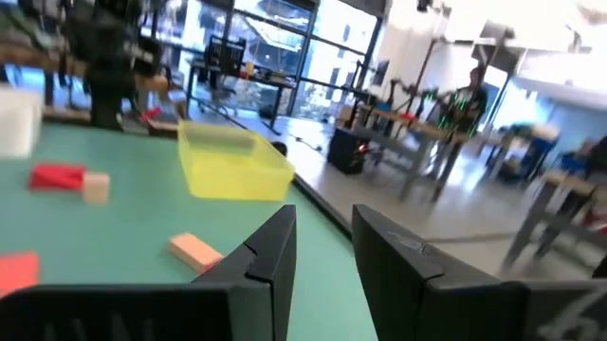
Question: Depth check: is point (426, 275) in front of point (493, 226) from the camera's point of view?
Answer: Yes

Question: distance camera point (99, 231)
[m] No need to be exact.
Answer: 0.4

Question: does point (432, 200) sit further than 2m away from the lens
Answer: Yes

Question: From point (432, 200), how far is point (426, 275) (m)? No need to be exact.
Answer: 4.1

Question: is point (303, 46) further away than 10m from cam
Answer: No

